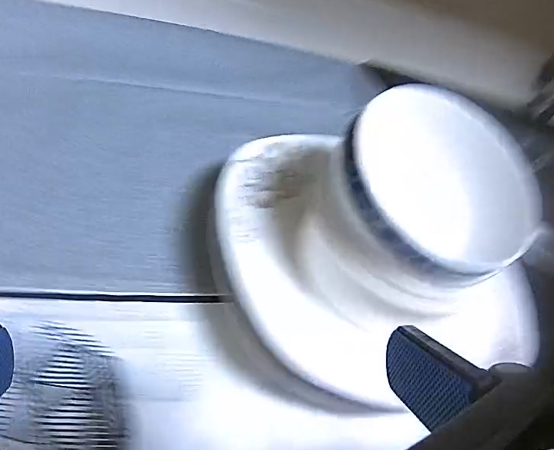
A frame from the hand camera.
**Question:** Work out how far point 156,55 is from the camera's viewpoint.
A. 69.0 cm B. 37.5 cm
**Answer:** B.

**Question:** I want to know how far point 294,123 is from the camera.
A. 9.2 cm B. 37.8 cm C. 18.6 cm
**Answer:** B.

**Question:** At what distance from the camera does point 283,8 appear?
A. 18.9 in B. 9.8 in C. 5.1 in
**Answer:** A.

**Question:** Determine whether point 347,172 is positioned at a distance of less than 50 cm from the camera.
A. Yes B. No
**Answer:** A.

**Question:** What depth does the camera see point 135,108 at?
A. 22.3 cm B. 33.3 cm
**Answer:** B.

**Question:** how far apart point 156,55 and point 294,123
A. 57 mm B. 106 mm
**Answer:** B.

